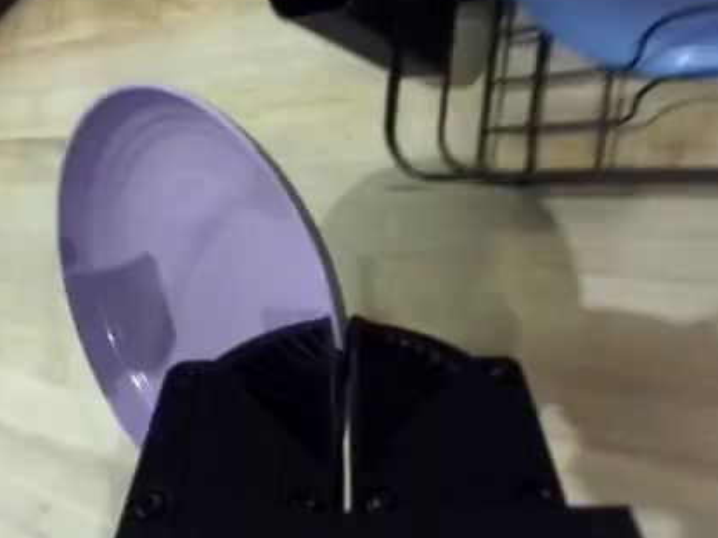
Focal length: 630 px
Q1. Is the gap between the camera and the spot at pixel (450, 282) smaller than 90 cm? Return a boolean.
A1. True

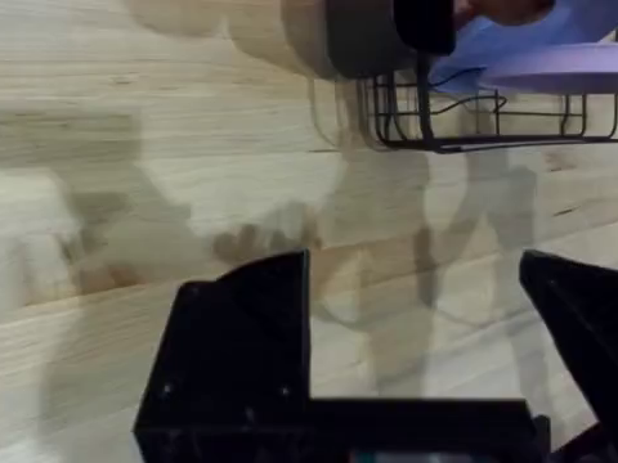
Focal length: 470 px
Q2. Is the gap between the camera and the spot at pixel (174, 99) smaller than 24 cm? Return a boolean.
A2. False

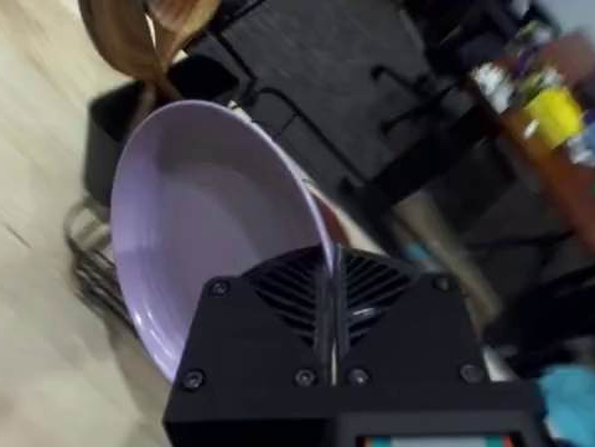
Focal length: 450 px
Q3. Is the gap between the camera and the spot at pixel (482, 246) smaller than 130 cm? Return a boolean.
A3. False

